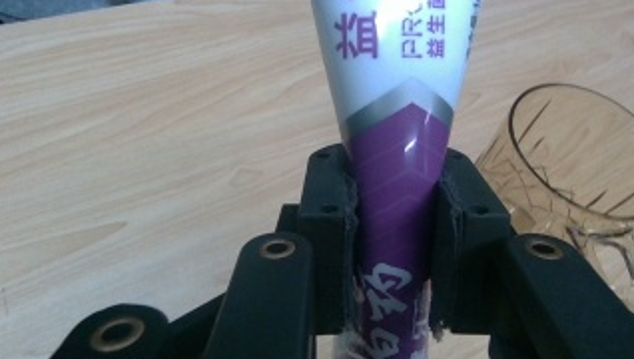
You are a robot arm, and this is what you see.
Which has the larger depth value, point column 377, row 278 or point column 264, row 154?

Point column 264, row 154.

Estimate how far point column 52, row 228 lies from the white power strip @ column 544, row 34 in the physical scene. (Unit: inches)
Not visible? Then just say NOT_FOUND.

NOT_FOUND

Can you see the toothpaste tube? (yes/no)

Yes.

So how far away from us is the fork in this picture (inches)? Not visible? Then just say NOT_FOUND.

NOT_FOUND

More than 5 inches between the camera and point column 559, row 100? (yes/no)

Yes.

